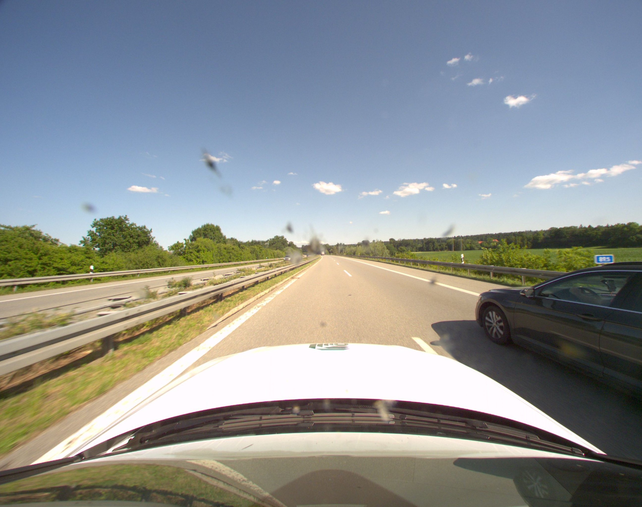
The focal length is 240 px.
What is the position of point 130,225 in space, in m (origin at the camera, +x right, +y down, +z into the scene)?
(-31.86, -4.33, 39.25)

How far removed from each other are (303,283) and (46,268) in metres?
18.4

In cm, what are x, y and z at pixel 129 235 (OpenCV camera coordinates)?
(-2955, -253, 3619)

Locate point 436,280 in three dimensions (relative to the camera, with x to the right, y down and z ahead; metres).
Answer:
(5.82, 1.44, 12.57)

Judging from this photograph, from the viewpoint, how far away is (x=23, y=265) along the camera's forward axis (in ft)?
50.3

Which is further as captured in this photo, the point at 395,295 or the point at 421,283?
the point at 421,283

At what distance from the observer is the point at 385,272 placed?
17909 millimetres

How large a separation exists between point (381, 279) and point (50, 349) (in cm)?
1248

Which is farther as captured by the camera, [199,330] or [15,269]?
[15,269]

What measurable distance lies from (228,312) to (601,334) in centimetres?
662

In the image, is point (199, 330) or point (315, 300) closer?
point (199, 330)

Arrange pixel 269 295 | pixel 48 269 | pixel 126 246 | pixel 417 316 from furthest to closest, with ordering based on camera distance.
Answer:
pixel 126 246, pixel 48 269, pixel 269 295, pixel 417 316

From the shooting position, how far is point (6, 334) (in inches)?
109

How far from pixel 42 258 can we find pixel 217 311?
19.3m

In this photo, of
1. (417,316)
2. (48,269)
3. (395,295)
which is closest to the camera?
(417,316)

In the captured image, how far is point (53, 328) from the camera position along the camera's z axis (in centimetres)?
310

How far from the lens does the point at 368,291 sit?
9.44 meters

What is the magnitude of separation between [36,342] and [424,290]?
9912mm

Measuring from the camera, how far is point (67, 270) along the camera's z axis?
17.1 metres

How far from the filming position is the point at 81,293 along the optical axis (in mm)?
11662

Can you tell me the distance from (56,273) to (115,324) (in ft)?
66.4

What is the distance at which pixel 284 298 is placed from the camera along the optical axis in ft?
27.7

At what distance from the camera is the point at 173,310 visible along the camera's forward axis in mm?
4805
